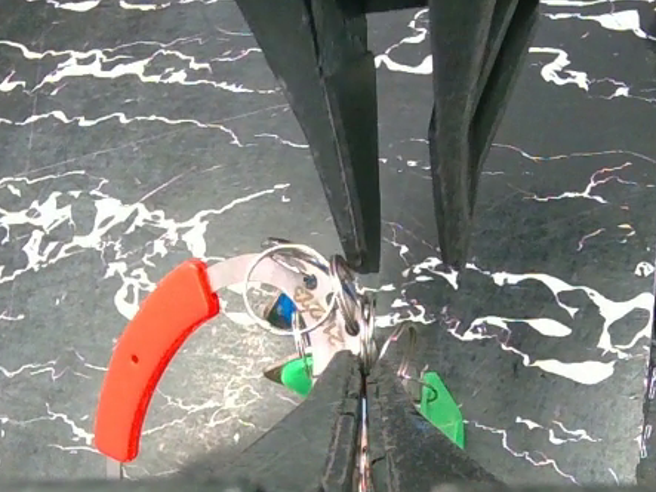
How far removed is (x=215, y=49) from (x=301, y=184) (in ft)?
0.373

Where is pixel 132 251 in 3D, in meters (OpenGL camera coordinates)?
(-0.087, -0.003, -0.295)

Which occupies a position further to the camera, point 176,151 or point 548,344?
point 176,151

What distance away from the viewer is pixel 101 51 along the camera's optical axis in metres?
0.383

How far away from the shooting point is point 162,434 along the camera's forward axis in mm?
242

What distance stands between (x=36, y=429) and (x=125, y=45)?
22.3 cm

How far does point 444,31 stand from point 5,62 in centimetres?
34.7

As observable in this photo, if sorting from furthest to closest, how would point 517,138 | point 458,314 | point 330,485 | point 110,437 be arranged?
point 517,138 → point 458,314 → point 110,437 → point 330,485

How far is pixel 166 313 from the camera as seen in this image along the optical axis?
184mm

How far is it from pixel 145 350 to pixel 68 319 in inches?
4.31

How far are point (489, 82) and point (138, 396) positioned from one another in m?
0.135

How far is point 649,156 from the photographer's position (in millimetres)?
256

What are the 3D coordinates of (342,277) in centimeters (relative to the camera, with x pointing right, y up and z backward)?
(0.4, -0.8, -15.9)

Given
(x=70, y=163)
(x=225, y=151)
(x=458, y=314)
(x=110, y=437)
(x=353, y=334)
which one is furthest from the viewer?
(x=70, y=163)

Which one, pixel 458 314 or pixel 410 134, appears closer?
pixel 458 314

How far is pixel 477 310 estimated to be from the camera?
9.36 inches

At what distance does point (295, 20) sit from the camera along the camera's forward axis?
140 mm

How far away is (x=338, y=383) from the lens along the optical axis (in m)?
0.119

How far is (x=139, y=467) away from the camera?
23.7cm

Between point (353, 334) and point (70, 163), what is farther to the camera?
point (70, 163)

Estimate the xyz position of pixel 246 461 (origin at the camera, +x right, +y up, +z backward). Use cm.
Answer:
(-1.1, -2.9, -8.5)

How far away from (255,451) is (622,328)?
0.175 m

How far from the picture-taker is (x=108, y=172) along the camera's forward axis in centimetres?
32.7
